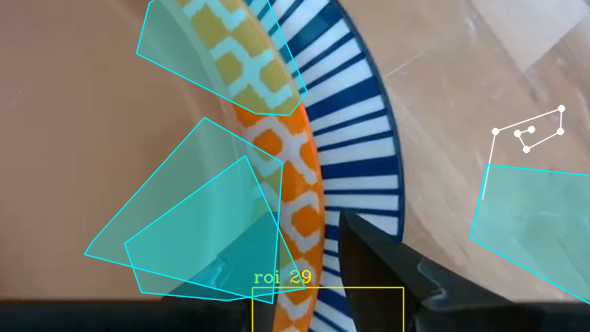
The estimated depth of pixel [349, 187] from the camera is 0.125 metres.
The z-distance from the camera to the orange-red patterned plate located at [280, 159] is 0.113 metres.
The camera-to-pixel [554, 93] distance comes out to 0.155 metres.
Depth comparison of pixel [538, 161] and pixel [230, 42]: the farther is pixel [538, 161].
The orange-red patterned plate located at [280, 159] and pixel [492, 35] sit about 0.108 metres from each other.
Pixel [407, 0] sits 0.140 metres from the camera.
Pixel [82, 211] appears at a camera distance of 0.123 metres.
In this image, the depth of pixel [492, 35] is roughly 0.147 metres.
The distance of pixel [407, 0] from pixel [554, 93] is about 0.078 metres.
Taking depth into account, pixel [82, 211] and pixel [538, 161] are 0.191 metres apart.
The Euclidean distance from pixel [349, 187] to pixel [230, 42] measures 0.064 metres.
